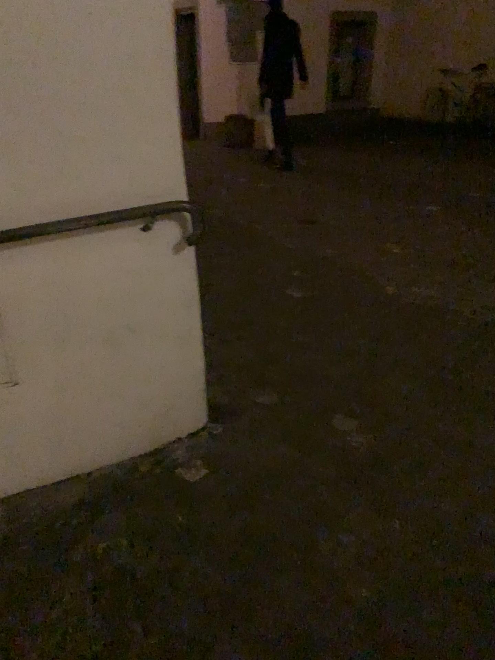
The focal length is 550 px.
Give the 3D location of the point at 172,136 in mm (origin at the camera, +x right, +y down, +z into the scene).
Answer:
(-215, -542, 1594)

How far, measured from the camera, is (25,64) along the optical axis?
136 centimetres

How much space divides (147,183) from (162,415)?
0.82 metres

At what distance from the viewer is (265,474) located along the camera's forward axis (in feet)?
6.04

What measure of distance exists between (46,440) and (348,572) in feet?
3.40

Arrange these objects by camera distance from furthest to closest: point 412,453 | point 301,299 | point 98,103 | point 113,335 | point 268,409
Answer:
point 301,299 → point 268,409 → point 412,453 → point 113,335 → point 98,103

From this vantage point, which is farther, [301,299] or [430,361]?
[301,299]

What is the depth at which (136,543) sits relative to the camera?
5.33ft

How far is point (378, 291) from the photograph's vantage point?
3246mm

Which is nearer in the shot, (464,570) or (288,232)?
(464,570)

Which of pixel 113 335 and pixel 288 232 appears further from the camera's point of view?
pixel 288 232

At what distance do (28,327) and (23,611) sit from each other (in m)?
0.78

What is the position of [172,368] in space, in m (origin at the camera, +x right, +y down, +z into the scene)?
(-0.26, 0.16, 1.90)

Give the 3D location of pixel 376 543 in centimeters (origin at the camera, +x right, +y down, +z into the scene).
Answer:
(37, 63, 157)

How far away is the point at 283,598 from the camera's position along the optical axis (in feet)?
4.68

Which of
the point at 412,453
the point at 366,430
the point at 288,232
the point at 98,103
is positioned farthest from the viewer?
the point at 288,232

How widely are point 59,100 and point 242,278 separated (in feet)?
6.85

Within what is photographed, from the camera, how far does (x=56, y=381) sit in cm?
175

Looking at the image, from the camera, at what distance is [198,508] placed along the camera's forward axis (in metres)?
1.73

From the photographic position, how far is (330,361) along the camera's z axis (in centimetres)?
249

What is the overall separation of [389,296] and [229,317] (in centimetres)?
96

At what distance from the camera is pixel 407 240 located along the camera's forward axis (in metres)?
4.14

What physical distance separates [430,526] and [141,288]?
1.13 meters
